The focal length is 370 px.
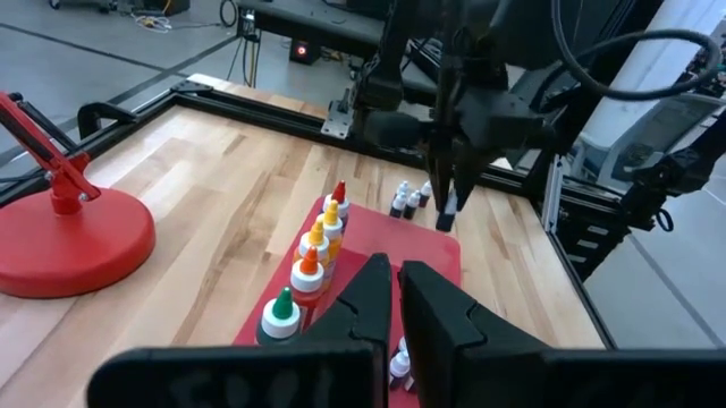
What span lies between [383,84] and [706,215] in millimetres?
4012

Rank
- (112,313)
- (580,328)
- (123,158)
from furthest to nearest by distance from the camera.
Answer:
1. (123,158)
2. (580,328)
3. (112,313)

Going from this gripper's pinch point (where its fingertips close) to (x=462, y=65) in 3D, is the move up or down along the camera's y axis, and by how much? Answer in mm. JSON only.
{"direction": "up", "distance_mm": 146}

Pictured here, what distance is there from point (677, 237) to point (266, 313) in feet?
11.851

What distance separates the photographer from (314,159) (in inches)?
26.14

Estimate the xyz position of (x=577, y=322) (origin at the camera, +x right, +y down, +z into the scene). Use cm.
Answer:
(28.6, 15.5, 49.3)

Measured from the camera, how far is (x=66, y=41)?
294.2 centimetres

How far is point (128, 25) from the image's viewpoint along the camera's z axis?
3.615 metres

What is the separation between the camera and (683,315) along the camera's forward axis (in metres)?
2.072

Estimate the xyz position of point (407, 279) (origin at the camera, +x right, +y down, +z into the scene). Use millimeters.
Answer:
(10, 17, 89)

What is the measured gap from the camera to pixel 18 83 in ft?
7.487

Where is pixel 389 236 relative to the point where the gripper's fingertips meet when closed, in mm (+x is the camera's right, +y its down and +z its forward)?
(24, 22, 421)

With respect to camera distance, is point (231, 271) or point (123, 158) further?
point (123, 158)

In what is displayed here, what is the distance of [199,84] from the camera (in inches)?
29.71

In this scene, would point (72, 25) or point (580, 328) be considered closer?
point (580, 328)

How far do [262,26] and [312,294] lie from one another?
2.986ft

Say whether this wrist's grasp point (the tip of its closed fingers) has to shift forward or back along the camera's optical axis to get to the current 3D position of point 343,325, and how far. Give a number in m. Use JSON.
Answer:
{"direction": "back", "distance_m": 0.047}

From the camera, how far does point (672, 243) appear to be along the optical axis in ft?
8.994

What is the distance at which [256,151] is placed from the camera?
0.634 meters

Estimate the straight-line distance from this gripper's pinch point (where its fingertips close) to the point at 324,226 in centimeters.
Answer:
26.0

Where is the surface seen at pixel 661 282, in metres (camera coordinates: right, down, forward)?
(1.866, 0.473, 2.292)

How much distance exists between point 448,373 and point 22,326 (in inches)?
15.67

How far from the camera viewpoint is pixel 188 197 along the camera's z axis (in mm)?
494

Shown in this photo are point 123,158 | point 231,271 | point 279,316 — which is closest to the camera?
point 279,316

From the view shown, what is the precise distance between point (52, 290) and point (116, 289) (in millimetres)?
48

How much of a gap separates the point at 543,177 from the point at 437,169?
461 mm

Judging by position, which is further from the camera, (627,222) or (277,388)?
(627,222)
